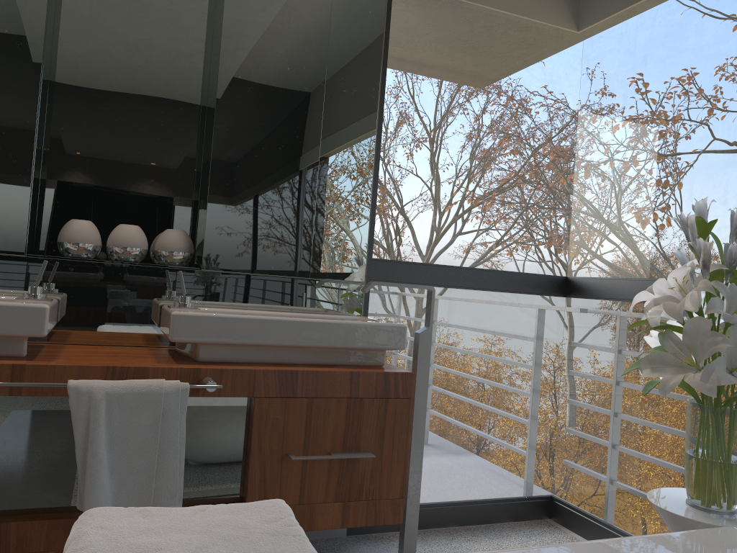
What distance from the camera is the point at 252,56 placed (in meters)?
2.29

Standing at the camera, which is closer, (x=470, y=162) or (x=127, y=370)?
(x=127, y=370)

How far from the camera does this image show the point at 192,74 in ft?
7.99

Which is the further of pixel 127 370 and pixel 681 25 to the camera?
pixel 681 25

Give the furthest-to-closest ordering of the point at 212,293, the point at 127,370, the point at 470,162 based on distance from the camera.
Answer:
the point at 470,162
the point at 212,293
the point at 127,370

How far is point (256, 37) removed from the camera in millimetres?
2291

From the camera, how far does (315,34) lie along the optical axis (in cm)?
238

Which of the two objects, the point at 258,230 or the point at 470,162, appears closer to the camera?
the point at 258,230

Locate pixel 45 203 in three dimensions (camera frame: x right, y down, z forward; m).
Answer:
(-1.14, -0.23, 2.25)

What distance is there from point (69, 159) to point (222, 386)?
1115 mm

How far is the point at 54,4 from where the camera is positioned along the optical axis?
2208mm

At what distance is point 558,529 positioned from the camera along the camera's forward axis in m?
2.72

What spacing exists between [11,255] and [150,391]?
2.50 feet

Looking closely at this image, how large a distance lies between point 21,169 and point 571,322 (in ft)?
108

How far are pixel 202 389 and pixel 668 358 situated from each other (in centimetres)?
123

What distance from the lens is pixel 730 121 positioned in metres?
4.37

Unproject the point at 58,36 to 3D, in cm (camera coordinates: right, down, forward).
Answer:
(-110, -83, 226)

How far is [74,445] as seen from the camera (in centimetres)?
171

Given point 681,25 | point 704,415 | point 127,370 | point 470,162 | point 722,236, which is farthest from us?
point 470,162

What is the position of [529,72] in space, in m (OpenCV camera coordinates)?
(1.37, -1.69, 5.44)

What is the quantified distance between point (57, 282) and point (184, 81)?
89cm

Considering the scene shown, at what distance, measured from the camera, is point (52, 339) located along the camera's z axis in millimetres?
2061

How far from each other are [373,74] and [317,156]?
1.36 ft
